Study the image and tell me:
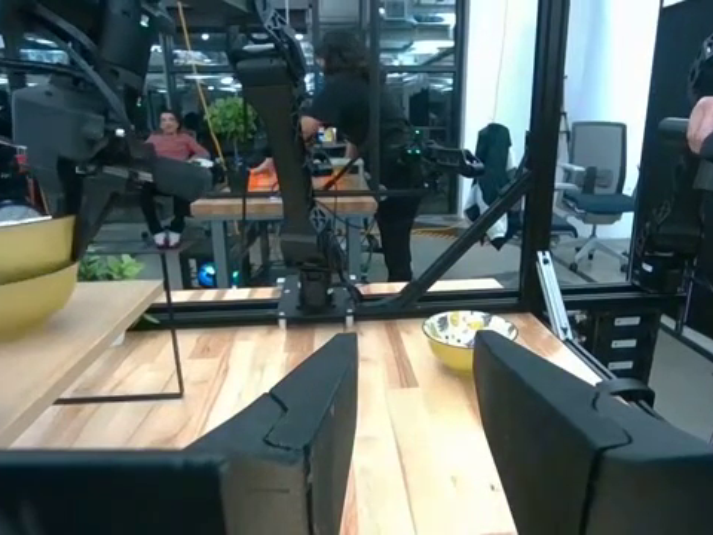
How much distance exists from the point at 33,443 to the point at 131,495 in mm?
608

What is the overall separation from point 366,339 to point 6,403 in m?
0.50

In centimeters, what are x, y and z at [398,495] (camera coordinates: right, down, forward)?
(3.9, 20.6, 42.9)

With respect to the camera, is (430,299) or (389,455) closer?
(389,455)

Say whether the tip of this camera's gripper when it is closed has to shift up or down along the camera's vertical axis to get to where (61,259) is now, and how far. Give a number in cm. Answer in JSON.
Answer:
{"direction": "up", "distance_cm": 2.7}

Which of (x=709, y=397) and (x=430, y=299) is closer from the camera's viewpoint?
(x=430, y=299)

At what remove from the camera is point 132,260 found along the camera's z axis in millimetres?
728

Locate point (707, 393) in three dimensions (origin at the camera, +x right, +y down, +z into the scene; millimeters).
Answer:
(1662, 593, 2180)

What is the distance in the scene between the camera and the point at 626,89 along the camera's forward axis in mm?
3389

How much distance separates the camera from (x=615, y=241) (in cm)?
360.1

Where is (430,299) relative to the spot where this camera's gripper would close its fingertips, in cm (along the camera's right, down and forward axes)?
(11.7, 3.7, 74.2)

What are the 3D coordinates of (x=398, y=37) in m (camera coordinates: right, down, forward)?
(0.420, -2.246, 4.702)

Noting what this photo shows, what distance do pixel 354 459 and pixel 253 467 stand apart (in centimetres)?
47.2

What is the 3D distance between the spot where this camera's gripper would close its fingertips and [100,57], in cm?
37.4

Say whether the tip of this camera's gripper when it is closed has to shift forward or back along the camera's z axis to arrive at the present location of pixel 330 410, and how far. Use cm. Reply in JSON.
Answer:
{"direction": "back", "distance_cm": 3.8}

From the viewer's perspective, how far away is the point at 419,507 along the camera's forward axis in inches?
16.32

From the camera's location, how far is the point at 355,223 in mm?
2194

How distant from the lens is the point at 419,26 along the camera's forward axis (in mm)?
4651

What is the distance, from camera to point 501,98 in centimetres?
443.1

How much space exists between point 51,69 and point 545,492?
0.41 metres

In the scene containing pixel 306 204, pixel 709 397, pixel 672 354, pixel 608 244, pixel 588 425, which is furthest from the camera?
pixel 608 244

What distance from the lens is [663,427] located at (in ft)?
0.20

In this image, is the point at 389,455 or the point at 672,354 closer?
the point at 389,455

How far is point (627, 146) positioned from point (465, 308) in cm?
326.3

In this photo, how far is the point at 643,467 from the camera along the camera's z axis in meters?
0.05

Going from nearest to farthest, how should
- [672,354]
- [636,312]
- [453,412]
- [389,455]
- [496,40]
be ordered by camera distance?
[389,455]
[453,412]
[636,312]
[672,354]
[496,40]

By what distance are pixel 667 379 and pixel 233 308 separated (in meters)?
2.34
